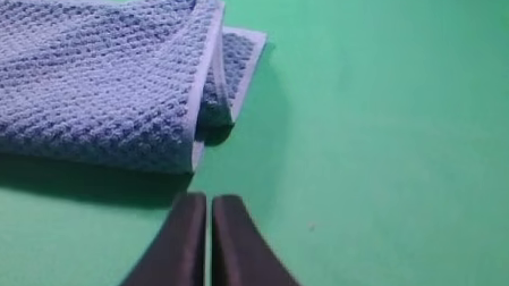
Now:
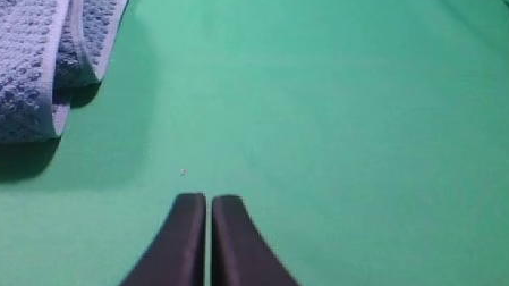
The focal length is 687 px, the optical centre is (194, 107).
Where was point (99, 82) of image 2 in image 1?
[232, 124]
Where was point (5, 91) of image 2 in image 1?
[153, 123]
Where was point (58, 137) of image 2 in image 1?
[192, 172]
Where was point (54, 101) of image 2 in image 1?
[195, 138]
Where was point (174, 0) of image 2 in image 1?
[310, 51]
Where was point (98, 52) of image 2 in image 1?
[233, 95]
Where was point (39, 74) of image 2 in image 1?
[185, 111]
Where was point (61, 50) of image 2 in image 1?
[205, 90]
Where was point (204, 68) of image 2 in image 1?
[335, 121]
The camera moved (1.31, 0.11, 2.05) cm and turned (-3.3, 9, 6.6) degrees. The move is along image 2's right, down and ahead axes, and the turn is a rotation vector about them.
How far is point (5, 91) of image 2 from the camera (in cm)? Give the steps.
Match in image 1: (153, 123)
Lens distortion: small
With the camera's turn undone = (153, 123) rotated by (3.3, -9, -6.6) degrees = (43, 94)
Parallax in x = 43 − 5 = 38 px
Pixels from centre = 43 − 194 = -151 px
Depth = (focal length × move right − pixels from centre × move ahead) / parallax = (687 × 1.31 − (-151) × 2.05) / 38 = (899.97 − (-309.55)) / 38 = 1209.52 / 38 = 31.8 cm
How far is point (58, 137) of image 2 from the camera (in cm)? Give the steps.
Match in image 1: (192, 172)
Lens distortion: small
With the camera's turn undone = (192, 172) rotated by (3.3, -9, -6.6) degrees = (89, 139)
Parallax in x = 89 − 58 = 31 px
Pixels from centre = 89 − 194 = -105 px
Depth = (focal length × move right − pixels from centre × move ahead) / parallax = (687 × 1.31 − (-105) × 2.05) / 31 = (899.97 − (-215.25)) / 31 = 1115.22 / 31 = 36.0 cm
